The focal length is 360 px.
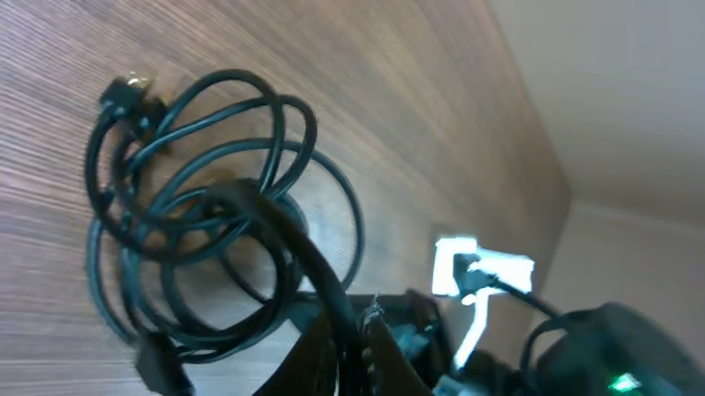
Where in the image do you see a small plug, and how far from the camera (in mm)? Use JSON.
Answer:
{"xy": [130, 91], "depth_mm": 195}

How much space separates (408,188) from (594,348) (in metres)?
0.243

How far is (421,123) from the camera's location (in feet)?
1.297

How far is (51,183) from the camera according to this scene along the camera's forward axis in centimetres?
18.5

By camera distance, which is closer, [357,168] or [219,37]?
[219,37]

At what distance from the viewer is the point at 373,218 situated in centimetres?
37.4

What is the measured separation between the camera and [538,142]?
2.126 ft

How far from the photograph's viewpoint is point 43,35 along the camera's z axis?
171 mm

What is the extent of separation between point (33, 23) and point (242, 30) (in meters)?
0.108

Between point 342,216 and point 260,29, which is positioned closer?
point 260,29

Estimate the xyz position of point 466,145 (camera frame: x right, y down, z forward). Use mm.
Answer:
(150, -71, 473)

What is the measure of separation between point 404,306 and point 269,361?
0.497 feet

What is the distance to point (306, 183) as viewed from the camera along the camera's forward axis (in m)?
0.302

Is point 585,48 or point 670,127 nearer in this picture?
point 585,48

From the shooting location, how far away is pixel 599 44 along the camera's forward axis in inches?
17.58

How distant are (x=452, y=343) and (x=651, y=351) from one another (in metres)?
0.100

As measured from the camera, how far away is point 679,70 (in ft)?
1.451

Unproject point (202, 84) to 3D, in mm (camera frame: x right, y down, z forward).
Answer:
(-93, -71, 219)
